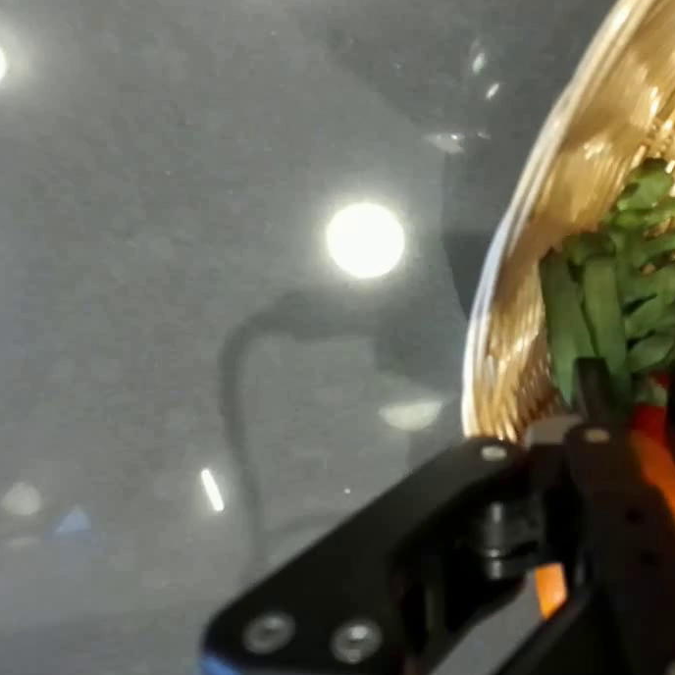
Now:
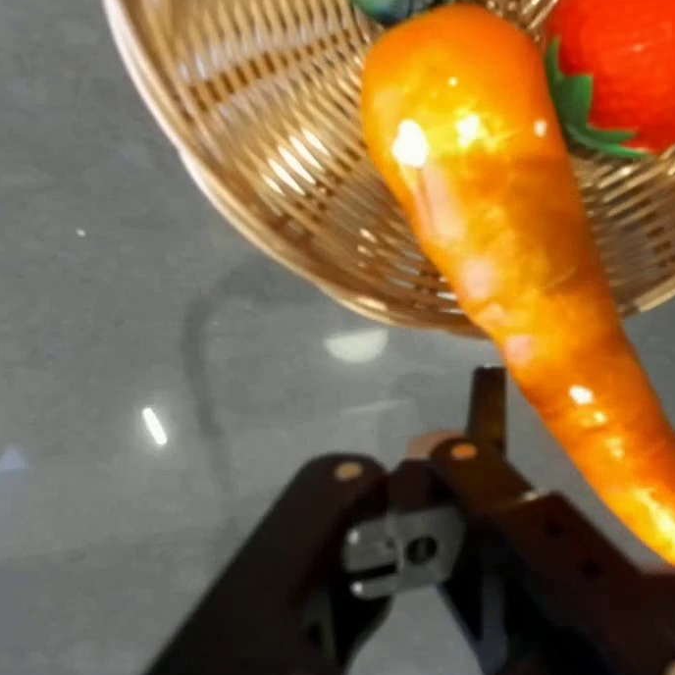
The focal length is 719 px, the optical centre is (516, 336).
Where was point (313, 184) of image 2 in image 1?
hidden
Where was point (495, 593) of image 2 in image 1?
on the gripper
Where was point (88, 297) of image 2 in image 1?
hidden
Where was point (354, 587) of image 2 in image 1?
on the gripper
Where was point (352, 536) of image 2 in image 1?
on the gripper
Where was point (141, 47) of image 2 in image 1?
hidden
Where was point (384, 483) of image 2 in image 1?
on the gripper
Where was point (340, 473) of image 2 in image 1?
on the gripper
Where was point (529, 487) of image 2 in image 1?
on the gripper
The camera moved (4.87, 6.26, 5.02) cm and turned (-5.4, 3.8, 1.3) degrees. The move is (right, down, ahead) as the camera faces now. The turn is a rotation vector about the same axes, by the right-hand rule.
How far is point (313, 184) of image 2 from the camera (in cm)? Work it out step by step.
Match in image 1: hidden, so can't triangulate
Depth by eye ≈ 16.8 cm
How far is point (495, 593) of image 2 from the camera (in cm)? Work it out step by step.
Match in image 1: it moves with the camera, so can't triangulate
Depth by eye ≈ 10.2 cm
